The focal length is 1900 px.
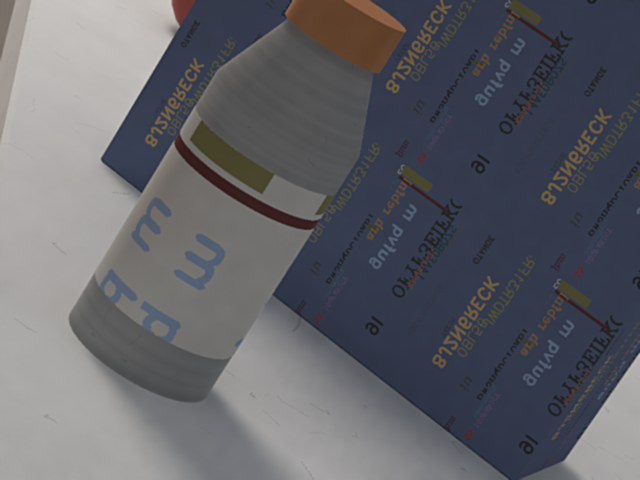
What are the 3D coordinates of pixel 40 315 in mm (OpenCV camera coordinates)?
(-76, 21, 518)

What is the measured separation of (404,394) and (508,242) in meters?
0.063

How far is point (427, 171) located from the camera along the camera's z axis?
2.077ft

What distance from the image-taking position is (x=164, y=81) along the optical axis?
0.672 metres

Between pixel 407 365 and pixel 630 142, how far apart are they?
4.16 inches

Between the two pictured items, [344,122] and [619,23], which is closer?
[344,122]

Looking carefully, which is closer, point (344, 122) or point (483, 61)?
point (344, 122)

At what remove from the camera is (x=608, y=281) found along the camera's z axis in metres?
0.609

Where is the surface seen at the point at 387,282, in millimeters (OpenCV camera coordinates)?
(23, 14, 639)

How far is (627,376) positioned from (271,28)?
0.286 metres

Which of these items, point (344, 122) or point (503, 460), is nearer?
point (344, 122)

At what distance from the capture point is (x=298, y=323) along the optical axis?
645mm

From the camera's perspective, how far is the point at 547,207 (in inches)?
24.29

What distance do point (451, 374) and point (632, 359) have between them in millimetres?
72

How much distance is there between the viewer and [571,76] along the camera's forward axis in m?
0.613

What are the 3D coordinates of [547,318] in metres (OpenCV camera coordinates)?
(0.074, 0.026, 0.617)

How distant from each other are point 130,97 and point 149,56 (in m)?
0.093

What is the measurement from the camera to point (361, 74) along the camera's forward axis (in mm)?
502

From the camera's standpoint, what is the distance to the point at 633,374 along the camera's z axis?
2.838 feet

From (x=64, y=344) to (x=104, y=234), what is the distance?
0.106 m

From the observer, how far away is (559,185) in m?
0.615
